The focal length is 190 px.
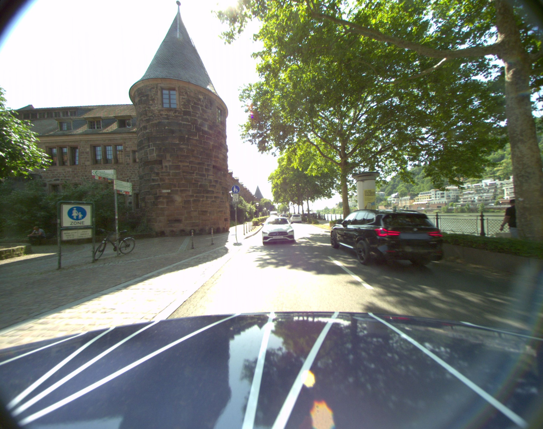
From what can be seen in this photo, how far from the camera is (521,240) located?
16.5 ft

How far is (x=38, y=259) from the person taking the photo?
835 cm

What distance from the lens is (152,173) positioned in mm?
14169

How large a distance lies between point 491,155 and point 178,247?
20364 millimetres

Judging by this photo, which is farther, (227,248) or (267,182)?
(267,182)

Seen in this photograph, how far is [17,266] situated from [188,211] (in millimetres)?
8247

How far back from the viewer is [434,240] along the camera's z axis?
396 centimetres

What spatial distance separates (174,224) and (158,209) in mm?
1574

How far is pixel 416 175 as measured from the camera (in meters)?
16.9

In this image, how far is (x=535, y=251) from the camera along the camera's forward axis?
4310mm

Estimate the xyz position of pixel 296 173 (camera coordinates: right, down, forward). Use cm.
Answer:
(480, -840, 3752)

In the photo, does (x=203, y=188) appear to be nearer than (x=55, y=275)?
No

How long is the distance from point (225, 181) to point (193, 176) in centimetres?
325

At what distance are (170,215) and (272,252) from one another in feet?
31.1

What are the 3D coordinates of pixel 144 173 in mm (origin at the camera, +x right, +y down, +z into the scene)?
(-9744, -3289, 14486)

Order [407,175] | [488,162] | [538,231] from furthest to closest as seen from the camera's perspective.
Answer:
[407,175], [488,162], [538,231]

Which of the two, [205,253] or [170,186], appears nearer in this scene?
[205,253]

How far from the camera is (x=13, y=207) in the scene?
1358 centimetres

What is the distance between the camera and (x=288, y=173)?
154 ft

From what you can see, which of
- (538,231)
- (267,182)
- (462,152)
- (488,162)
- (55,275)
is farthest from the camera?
(267,182)

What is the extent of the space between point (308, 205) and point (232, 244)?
121 feet

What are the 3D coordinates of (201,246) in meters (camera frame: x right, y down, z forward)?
(-3.99, 1.65, 10.73)

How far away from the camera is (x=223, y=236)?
15.0 m
